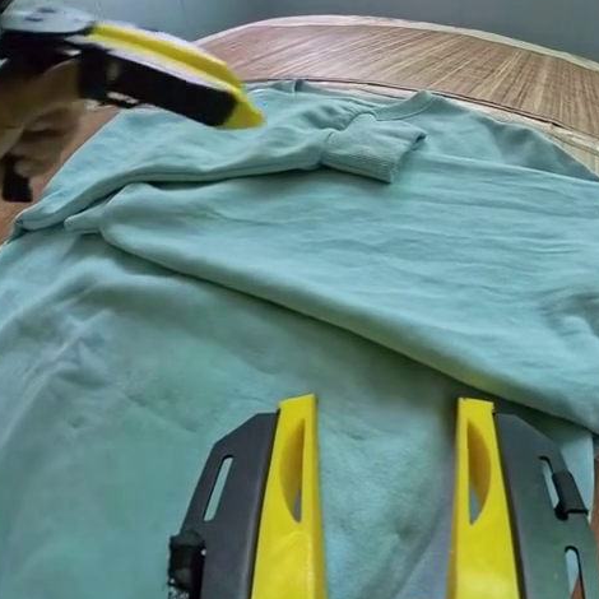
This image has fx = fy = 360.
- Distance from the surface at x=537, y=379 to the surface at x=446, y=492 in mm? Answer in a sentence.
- The distance separating the surface at x=446, y=492 and the surface at x=537, y=379 is roughly 67 millimeters.
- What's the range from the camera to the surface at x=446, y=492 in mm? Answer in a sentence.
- Measured from the camera, the surface at x=446, y=492 is 126 millimeters away.
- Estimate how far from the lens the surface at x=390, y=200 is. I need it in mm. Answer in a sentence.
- The depth of the surface at x=390, y=200 is 257 millimeters.
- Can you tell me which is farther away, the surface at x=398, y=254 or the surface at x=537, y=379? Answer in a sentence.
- Of the surface at x=398, y=254 and the surface at x=537, y=379, the more remote from the camera is the surface at x=398, y=254.
